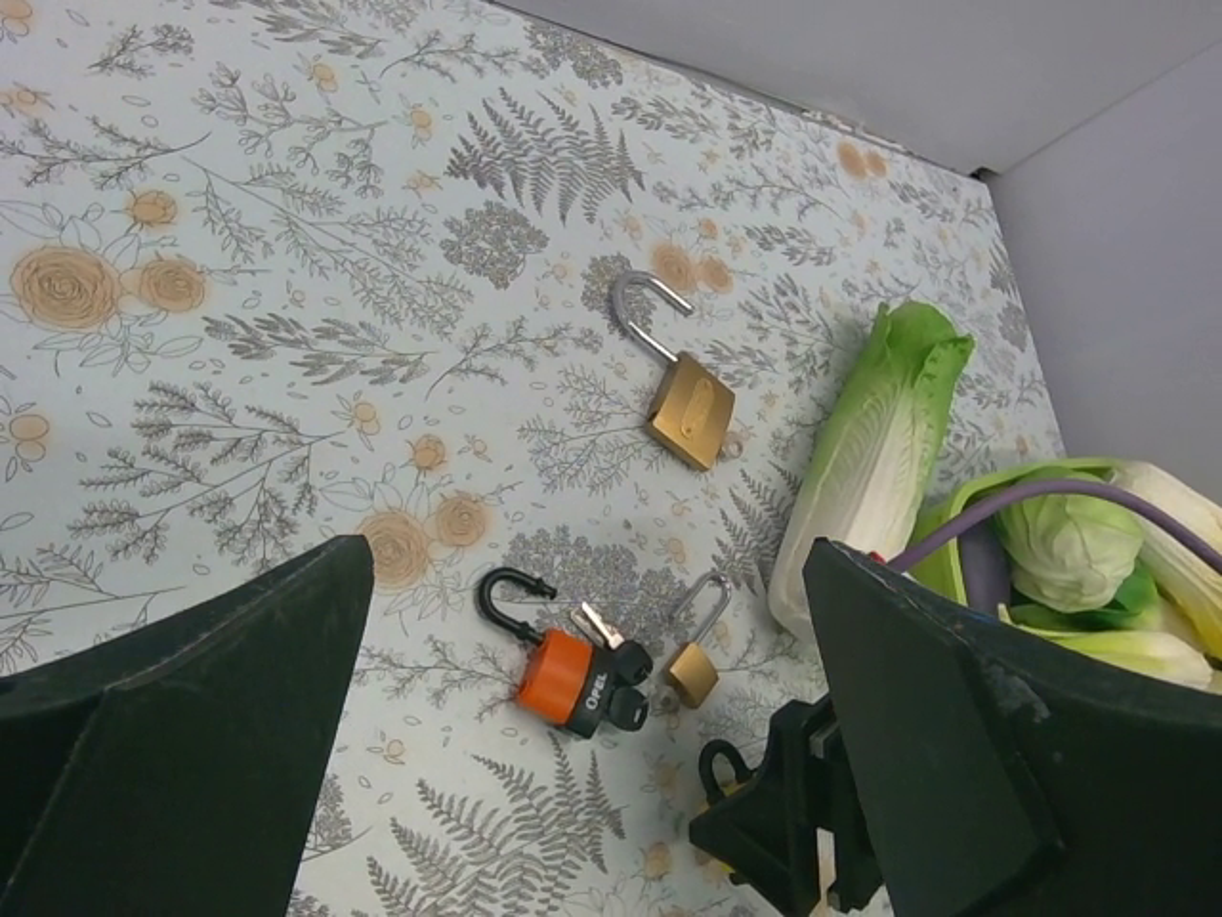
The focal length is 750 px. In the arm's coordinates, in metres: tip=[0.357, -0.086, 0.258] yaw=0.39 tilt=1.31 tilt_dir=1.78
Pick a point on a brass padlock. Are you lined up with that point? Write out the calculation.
Brass padlock: pixel (694, 402)
Spot straight below the gripper: (304, 666)
Offset right in the image ≈ 0.211 m
Offset up in the image ≈ 0.178 m
Image right, in the arm's axes = (cos(yaw), sin(yaw)) = (cos(0.39), sin(0.39)) = (0.925, 0.380)
Image up, in the arm's axes = (-sin(yaw), cos(yaw)) = (-0.380, 0.925)
Move = offset right · image right + offset up · image up = 0.211 · (0.925, 0.380) + 0.178 · (-0.380, 0.925) = (0.128, 0.245) m
Goal = tip + move = (0.357, -0.086) + (0.128, 0.245) = (0.485, 0.159) m
Distance to move = √(0.128² + 0.245²) = 0.276 m
Lined up (within 0.02 m)? 0.276 ≥ 0.02, so no
